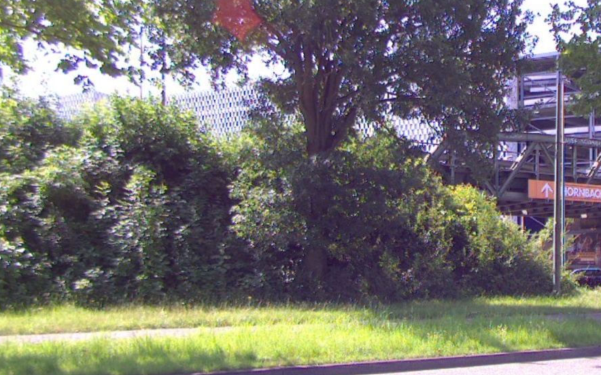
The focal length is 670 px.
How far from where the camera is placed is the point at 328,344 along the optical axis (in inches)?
410

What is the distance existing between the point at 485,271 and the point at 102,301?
44.4 ft

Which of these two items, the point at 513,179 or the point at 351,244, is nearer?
the point at 351,244

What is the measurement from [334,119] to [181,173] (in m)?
6.43

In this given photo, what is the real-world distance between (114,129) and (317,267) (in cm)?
896

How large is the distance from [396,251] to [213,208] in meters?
6.93

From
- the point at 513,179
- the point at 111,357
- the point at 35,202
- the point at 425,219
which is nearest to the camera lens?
the point at 111,357

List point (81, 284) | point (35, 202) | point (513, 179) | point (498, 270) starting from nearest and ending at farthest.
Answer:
1. point (81, 284)
2. point (35, 202)
3. point (498, 270)
4. point (513, 179)

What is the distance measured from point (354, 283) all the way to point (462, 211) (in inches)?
250

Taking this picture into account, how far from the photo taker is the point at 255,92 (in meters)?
19.1

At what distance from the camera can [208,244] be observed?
75.7ft

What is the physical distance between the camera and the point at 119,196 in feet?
73.2

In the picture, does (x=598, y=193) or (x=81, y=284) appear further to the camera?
(x=598, y=193)

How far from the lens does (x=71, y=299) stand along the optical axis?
19.9 meters

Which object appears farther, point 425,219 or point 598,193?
point 598,193

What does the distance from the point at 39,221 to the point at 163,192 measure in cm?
366

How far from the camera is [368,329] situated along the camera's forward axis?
11.5 metres

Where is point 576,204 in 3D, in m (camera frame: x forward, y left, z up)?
(45.66, -19.71, -1.07)

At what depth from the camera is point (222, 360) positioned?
9218mm

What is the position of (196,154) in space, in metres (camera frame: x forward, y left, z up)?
(25.70, 3.65, 1.11)

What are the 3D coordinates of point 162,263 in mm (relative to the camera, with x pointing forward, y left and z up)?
(21111, 4028, -2211)

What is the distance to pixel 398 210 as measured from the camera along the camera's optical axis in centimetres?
2429

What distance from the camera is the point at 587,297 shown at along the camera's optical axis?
22.7 m
